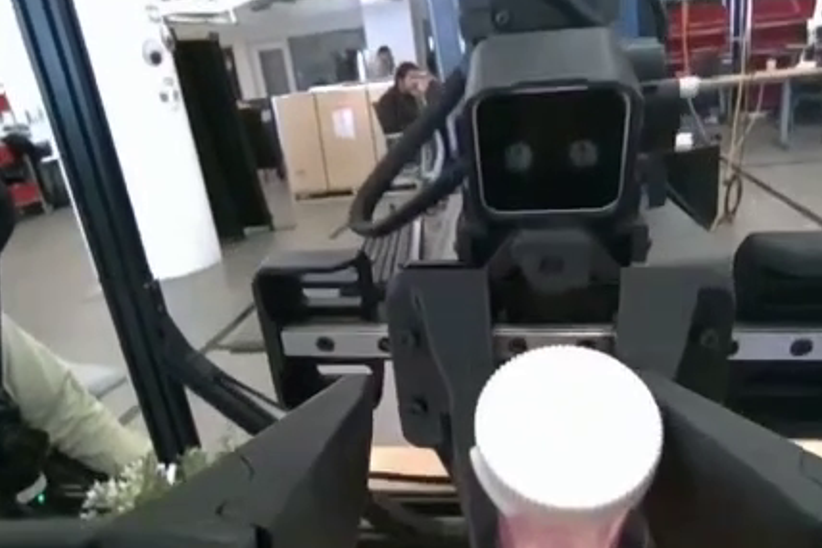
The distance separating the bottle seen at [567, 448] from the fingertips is 28 mm.
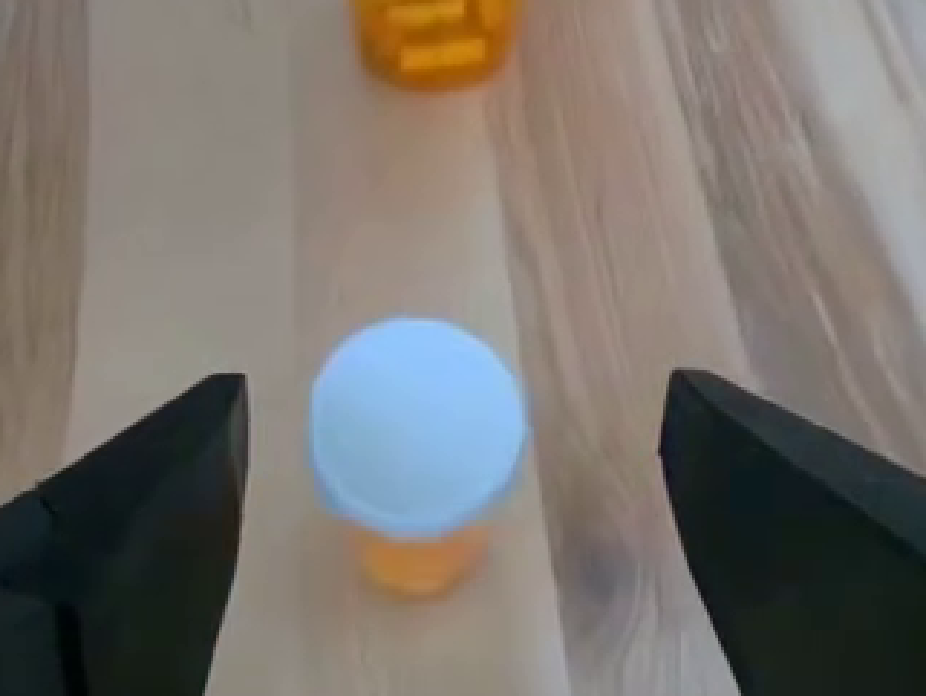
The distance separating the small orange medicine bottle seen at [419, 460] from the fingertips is 8 mm.
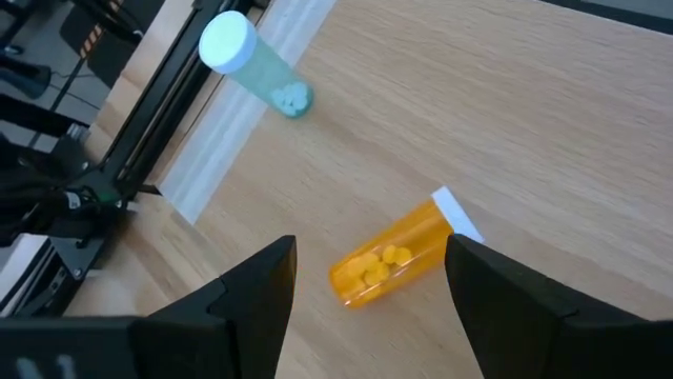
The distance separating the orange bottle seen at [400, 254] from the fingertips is 37 mm.
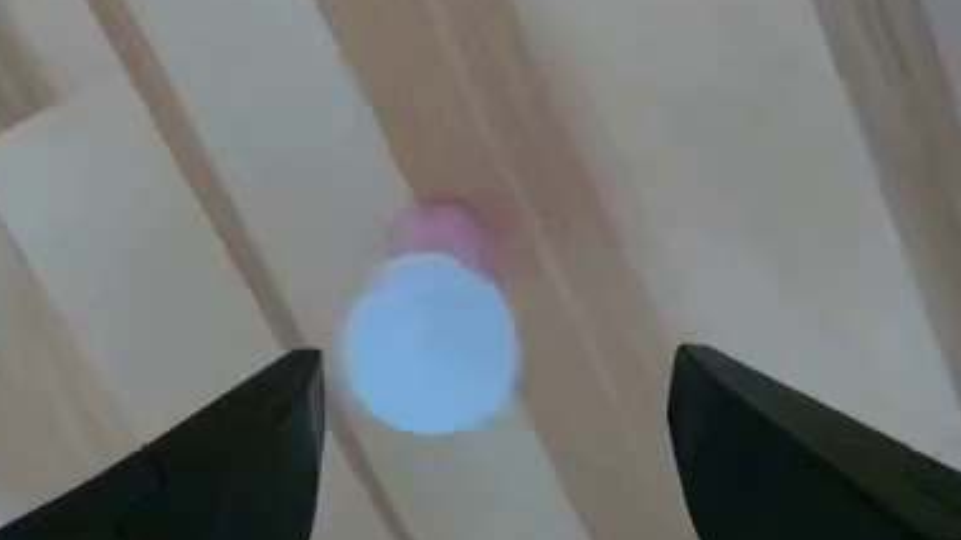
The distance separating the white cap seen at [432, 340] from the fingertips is 22 mm.
